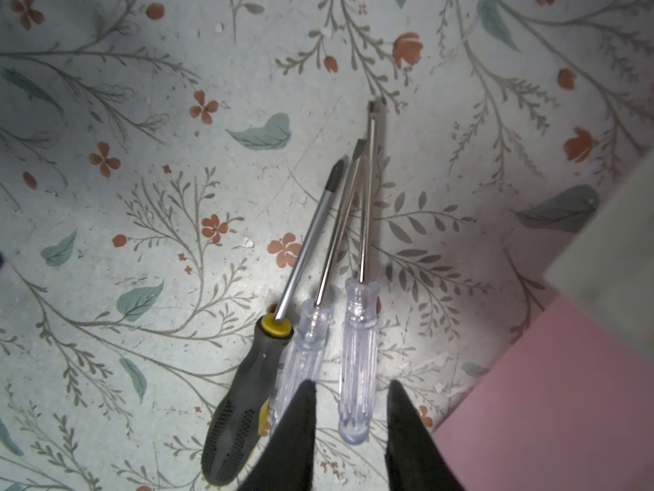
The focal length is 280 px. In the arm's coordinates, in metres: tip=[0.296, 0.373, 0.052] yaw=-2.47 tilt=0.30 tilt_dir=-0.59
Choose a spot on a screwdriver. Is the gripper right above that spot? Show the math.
Screwdriver: at (238, 420)
Spot straight below the gripper: (356, 334)
Gap right in the picture ≈ -0.053 m
Gap up in the picture ≈ -0.032 m
Picture right, in the arm's axes = (cos(yaw), sin(yaw)) = (cos(-2.47), sin(-2.47)) = (-0.783, -0.622)
Picture up, in the arm's axes = (-sin(yaw), cos(yaw)) = (0.622, -0.783)
Move = gap right · picture right + gap up · picture up = -0.053 · (-0.783, -0.622) + (-0.032) · (0.622, -0.783) = (0.022, 0.058) m
New position = tip + move = (0.296, 0.373) + (0.022, 0.058) = (0.318, 0.431) m
Distance to move = √(0.022² + 0.058²) = 0.062 m
Lined up (within 0.02 m)? 0.062 ≥ 0.02, so no
